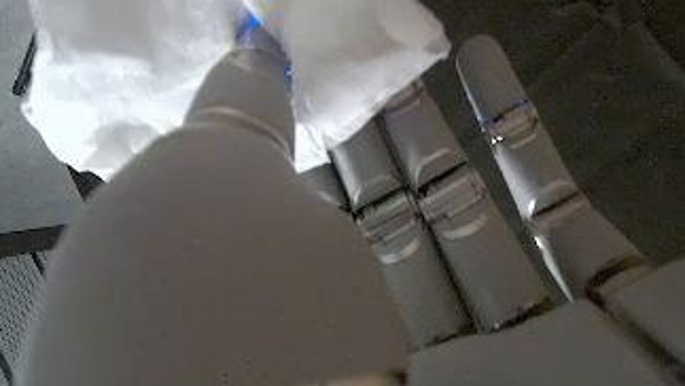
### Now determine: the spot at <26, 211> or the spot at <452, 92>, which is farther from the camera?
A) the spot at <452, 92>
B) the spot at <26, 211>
B

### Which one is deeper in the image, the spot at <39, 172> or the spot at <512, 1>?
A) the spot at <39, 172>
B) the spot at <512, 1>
A

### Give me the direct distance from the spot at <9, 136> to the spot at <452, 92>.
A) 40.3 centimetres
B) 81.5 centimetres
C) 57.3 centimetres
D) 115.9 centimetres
D

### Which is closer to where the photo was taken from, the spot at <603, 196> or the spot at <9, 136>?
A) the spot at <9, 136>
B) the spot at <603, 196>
B

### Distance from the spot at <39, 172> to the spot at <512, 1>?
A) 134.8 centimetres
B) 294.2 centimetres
A

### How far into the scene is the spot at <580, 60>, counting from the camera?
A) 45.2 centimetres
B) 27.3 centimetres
A

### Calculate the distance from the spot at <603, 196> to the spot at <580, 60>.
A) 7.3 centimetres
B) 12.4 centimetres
B

